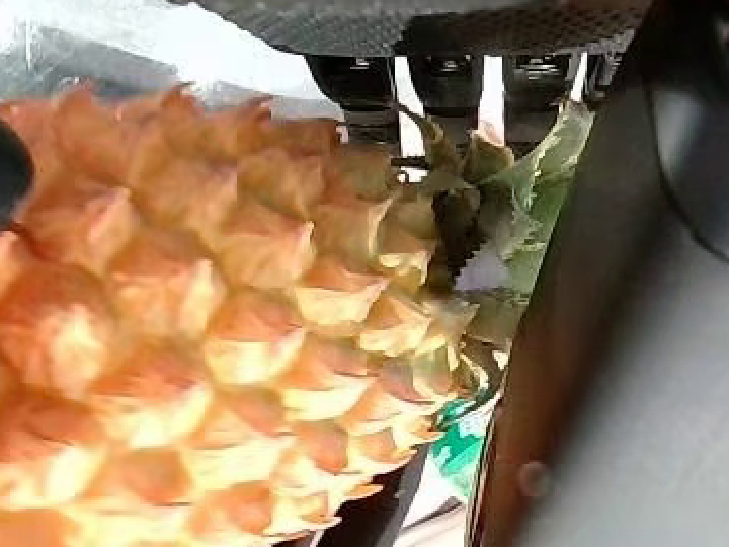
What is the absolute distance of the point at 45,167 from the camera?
0.346ft

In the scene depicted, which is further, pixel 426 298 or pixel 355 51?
pixel 426 298

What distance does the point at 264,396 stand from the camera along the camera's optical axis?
110mm

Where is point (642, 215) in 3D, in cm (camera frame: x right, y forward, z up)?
(2.6, 5.4, 0.5)

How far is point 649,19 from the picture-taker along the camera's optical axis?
5.5cm

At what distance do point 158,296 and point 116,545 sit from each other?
3.8 cm

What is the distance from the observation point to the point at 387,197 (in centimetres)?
12.1

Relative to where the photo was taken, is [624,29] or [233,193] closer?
[624,29]

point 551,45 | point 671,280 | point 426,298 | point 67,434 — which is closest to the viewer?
point 671,280

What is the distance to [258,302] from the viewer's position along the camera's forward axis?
0.11m

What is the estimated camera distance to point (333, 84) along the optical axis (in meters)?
0.12

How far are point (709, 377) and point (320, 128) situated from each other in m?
0.09

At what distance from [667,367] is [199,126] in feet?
0.29

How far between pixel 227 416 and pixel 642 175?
7.8 cm

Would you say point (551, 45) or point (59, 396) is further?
point (59, 396)

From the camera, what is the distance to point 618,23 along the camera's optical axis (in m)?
0.07

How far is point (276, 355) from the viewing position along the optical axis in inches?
4.28

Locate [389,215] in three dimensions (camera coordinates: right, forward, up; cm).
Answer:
(0.5, 12.1, 1.1)

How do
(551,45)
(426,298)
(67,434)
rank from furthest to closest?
(426,298), (67,434), (551,45)

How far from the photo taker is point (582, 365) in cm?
6.4

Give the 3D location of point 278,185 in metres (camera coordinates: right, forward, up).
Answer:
(-0.015, 0.116, 0.016)

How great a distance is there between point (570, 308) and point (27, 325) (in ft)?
0.25

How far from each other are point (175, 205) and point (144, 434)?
36mm
